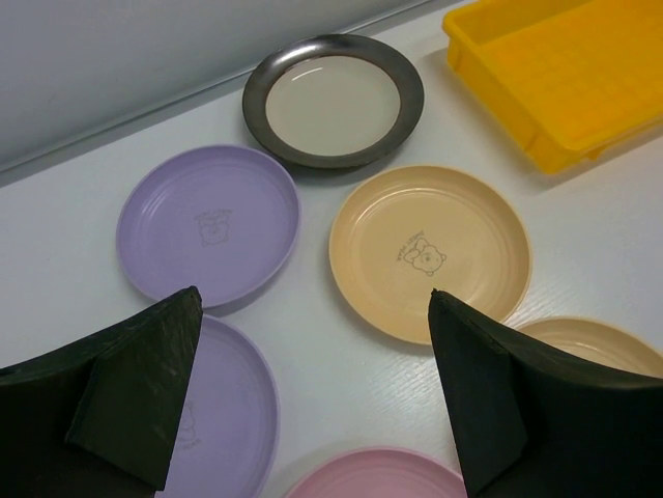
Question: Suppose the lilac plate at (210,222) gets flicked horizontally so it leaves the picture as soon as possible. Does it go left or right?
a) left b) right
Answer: a

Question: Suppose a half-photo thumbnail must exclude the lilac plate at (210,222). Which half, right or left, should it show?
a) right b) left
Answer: a

